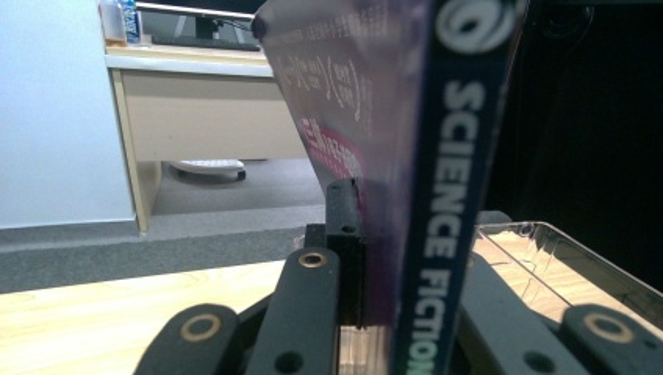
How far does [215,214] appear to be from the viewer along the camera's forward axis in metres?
1.638

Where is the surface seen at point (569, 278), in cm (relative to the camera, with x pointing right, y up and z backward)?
(20.6, -7.9, -29.2)

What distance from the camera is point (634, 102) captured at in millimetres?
1086

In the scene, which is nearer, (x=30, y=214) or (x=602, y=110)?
(x=602, y=110)

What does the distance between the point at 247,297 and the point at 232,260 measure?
3.416 ft

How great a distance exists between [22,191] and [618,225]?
2.136 meters

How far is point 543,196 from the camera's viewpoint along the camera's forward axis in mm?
1450

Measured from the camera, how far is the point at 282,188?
1.955 m

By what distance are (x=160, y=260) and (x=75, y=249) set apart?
33.5 centimetres

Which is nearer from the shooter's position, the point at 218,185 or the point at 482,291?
the point at 482,291

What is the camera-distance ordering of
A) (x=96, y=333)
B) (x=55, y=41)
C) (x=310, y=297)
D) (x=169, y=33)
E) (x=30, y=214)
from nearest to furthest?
(x=310, y=297), (x=96, y=333), (x=55, y=41), (x=30, y=214), (x=169, y=33)

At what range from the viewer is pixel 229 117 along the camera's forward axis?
1.370 m

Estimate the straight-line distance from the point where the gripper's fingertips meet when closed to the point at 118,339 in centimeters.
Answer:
31.7

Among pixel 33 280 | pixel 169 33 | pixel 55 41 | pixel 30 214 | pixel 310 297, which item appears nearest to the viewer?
pixel 310 297

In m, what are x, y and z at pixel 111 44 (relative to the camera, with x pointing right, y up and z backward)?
(-0.754, 0.491, -1.152)

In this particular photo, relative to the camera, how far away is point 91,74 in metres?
1.133

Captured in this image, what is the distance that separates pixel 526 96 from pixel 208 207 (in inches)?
60.00

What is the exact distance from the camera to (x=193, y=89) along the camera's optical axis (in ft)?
4.196

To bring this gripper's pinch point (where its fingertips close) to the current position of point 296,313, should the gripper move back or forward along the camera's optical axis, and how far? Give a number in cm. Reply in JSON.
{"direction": "back", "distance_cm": 5.5}

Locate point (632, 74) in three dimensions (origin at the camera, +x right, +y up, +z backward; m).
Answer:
(0.962, 0.364, -1.079)

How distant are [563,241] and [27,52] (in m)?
1.464

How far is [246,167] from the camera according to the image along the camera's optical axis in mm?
2151

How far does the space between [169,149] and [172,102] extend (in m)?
0.195

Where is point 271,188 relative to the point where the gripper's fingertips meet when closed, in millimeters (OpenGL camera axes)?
(-355, 5, -1828)

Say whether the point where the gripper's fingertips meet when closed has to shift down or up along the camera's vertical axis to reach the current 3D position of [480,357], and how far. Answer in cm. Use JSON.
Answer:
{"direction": "down", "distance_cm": 1.9}

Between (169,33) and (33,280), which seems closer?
(33,280)

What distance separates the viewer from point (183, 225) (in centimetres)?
153.4
